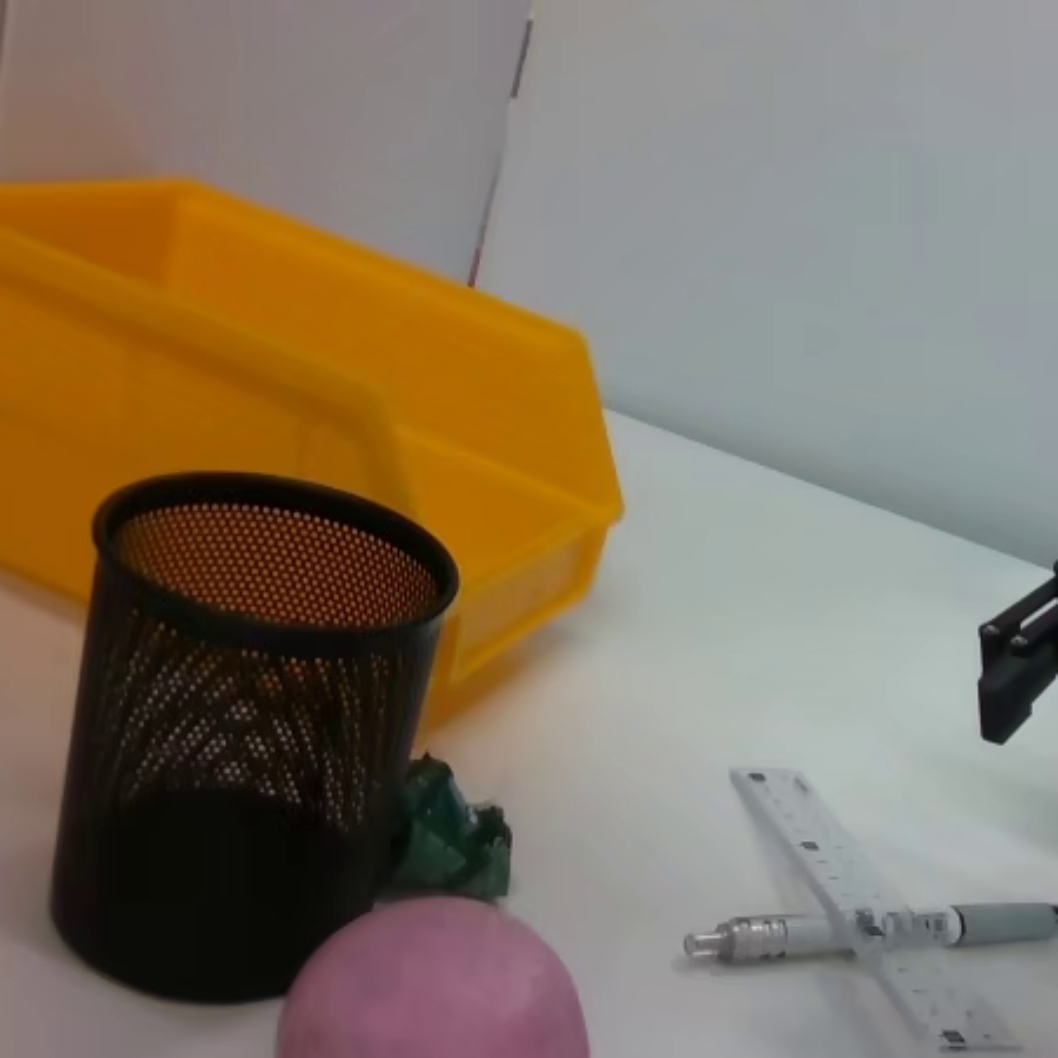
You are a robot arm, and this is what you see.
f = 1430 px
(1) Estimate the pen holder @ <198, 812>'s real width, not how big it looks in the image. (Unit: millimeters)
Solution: I'd put it at 74 millimeters.
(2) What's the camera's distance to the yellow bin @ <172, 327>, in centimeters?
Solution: I'd say 43.0 centimeters.
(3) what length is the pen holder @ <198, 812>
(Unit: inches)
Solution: Best guess, 5.0 inches.
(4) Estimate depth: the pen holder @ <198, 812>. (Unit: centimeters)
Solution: It's 31.9 centimeters away.
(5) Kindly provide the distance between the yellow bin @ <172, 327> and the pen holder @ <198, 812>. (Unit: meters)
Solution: About 0.174 meters, straight-line.
